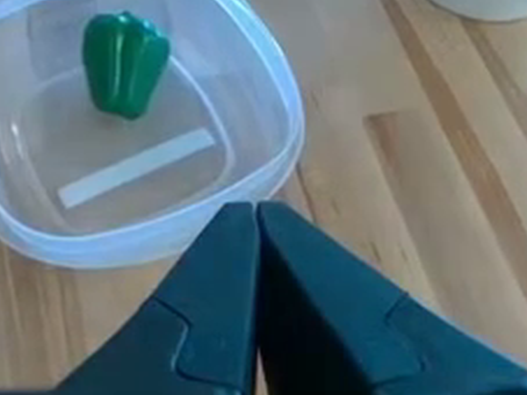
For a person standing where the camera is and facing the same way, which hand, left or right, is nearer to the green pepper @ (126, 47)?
left

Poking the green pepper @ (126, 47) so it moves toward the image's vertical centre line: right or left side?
left

